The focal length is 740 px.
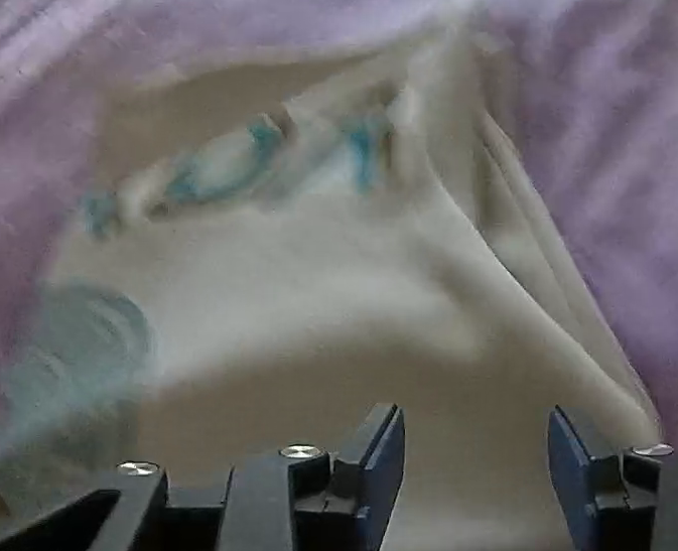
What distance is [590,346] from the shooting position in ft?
0.663

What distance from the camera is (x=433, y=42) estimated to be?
0.383m

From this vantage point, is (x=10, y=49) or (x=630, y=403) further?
(x=10, y=49)

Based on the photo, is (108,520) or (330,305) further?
(330,305)

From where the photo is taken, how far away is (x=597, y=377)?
18.6 centimetres

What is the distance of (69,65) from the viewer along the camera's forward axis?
2.218 ft

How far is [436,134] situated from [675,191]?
0.374 feet

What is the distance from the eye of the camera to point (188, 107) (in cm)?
46.0

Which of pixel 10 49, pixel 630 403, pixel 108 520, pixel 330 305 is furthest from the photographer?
pixel 10 49

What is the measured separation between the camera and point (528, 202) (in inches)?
10.51

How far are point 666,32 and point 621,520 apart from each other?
11.40 inches

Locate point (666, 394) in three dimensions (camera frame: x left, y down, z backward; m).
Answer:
(-0.084, 0.032, -0.182)

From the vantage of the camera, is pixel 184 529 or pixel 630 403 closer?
pixel 184 529

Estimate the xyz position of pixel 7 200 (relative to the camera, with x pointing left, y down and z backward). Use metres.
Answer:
(0.236, -0.049, -0.495)

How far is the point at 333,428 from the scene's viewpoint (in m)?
0.213

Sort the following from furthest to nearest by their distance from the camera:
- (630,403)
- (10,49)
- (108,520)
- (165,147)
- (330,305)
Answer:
(10,49)
(165,147)
(330,305)
(630,403)
(108,520)

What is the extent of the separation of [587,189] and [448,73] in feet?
0.396

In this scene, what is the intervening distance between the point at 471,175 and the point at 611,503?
0.212 meters

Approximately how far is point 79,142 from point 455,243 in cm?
35.8

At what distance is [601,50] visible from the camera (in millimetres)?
322

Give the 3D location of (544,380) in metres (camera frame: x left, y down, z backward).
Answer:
(-0.053, 0.028, -0.191)

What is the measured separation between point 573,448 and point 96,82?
59.3 centimetres

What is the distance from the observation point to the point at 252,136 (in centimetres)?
38.9
